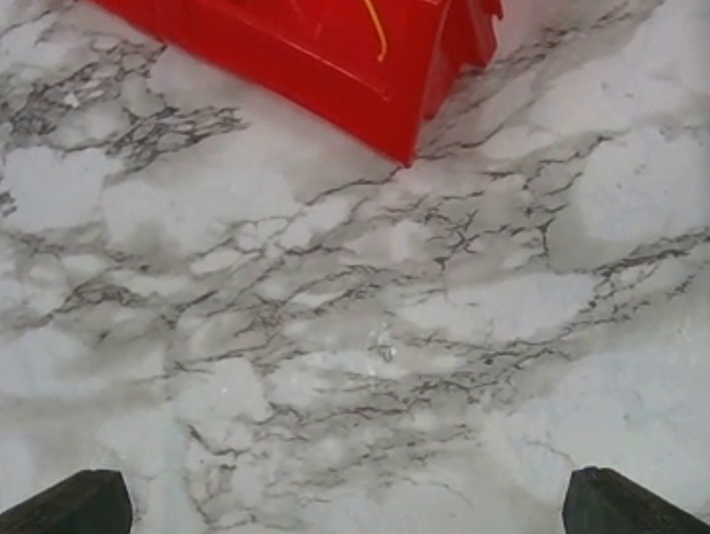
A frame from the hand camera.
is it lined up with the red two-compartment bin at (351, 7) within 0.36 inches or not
No.
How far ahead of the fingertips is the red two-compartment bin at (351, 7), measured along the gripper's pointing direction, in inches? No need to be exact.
Looks like 10 inches.
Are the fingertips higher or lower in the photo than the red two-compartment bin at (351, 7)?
In the photo, the fingertips appear lower than the red two-compartment bin at (351, 7).
